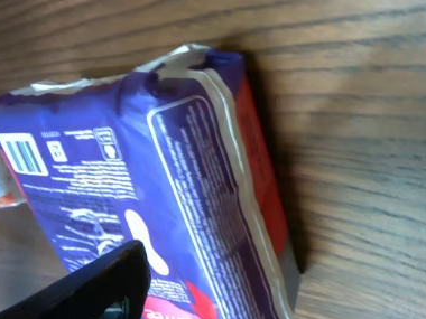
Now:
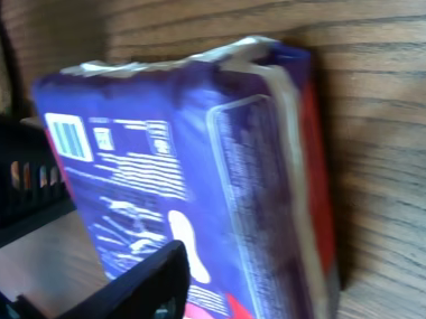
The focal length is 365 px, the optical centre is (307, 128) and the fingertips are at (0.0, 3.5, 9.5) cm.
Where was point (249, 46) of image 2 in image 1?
[183, 54]
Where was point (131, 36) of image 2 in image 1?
[84, 49]
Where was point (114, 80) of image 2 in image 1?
[62, 96]
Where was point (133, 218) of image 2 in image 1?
[93, 223]
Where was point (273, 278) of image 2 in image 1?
[226, 261]
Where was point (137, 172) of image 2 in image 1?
[91, 179]
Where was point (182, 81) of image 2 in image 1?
[122, 90]
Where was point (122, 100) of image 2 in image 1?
[70, 113]
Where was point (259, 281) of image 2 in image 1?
[214, 266]
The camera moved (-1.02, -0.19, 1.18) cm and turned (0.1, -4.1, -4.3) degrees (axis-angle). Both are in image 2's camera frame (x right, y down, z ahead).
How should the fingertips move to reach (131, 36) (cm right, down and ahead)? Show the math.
Match in image 1: (84, 49)
Lens distortion: small
Without the rotation = (84, 49) rotated by (-0.1, 4.1, 4.3) degrees = (125, 38)
Parallax in x = 125 - 131 = -6 px, too small to triangulate
Depth ≈ 19.6 cm
Right of the camera = (x - centre x) · depth / focal length = (131 - 307) · 19.6 / 365 = -9.5 cm
Down from the camera = (y - centre y) · depth / focal length = (36 - 128) · 19.6 / 365 = -4.9 cm
From the fingertips = (right, down, depth) - fingertips = (-9.5, -4.9, 19.6) - (0.0, 3.5, 9.5) = (-9.5, -8.4, 10.1) cm
Is that point where the fingertips would close? no
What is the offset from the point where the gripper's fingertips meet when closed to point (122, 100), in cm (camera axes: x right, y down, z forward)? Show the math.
Match in image 1: (70, 113)
Lens distortion: small, but the shift is too small to rely on once the turn is undone
Depth ≈ 12.0 cm
Right of the camera = (x - centre x) · depth / focal length = (122 - 307) · 12.0 / 365 = -6.1 cm
Down from the camera = (y - centre y) · depth / focal length = (100 - 128) · 12.0 / 365 = -0.9 cm
From the fingertips = (right, down, depth) - fingertips = (-6.1, -0.9, 12.0) - (0.0, 3.5, 9.5) = (-6.1, -4.4, 2.5) cm
Is that point where the fingertips would close? no
